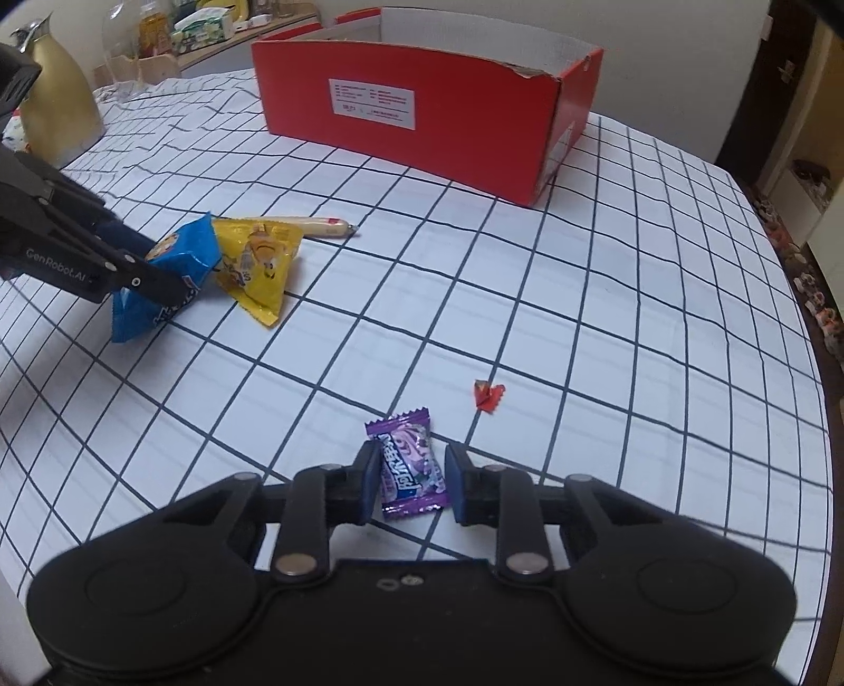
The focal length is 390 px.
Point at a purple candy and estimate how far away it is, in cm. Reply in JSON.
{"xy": [411, 475], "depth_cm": 14.5}
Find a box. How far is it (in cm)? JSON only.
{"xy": [485, 103], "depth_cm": 21.5}
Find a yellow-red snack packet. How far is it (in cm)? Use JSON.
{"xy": [259, 251], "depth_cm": 20.4}
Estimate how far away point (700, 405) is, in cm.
18.5
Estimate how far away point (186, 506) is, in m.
0.070
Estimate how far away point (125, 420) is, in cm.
17.5
